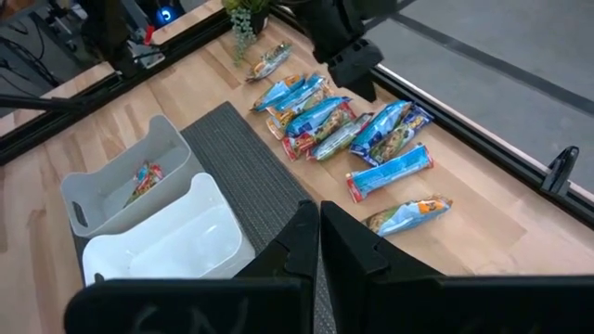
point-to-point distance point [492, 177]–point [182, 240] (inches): 17.9
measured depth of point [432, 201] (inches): 15.3
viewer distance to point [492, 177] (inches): 16.2
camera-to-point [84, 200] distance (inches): 19.3
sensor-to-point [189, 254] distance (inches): 17.5
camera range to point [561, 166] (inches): 14.7
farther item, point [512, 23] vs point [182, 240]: point [512, 23]
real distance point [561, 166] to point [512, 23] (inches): 71.7
